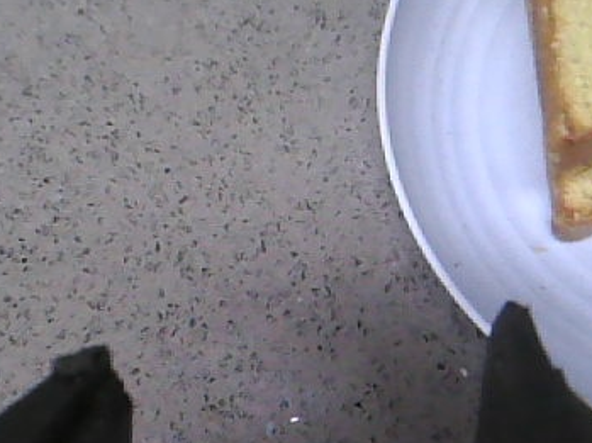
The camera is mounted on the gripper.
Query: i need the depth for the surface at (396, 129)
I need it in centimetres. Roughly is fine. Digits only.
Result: 26
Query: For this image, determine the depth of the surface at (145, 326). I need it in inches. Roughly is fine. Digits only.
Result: 11
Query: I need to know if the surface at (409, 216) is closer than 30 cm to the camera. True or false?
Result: True.
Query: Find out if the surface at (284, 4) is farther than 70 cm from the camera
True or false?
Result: False.
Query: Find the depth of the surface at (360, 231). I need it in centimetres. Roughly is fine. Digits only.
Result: 28
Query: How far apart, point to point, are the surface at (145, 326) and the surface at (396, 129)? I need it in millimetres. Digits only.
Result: 107
